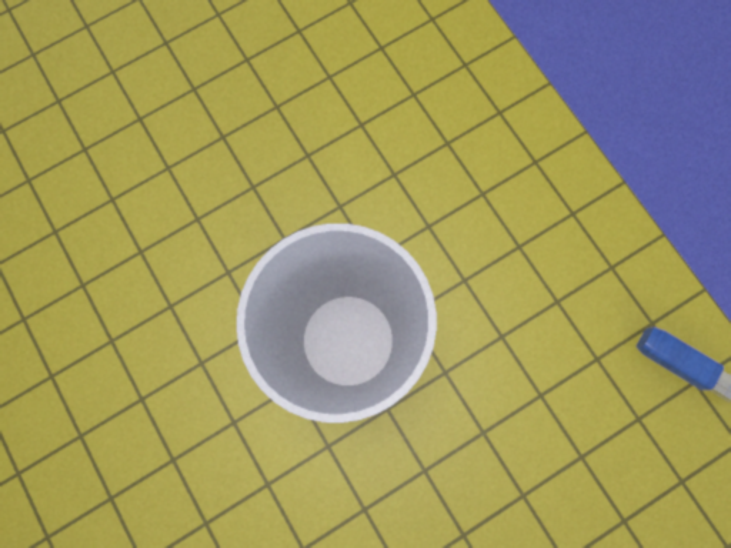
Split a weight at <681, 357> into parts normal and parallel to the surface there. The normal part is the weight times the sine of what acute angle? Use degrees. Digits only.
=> 88
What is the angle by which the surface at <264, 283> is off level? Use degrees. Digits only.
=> 83
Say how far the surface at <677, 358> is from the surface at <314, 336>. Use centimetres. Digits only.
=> 20.0
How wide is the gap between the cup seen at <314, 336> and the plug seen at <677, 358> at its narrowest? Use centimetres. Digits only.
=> 13.3
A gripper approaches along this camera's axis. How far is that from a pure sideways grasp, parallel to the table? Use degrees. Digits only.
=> 78
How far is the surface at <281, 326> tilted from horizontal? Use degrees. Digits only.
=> 83
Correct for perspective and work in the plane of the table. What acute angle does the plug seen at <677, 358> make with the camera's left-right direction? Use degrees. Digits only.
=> 33
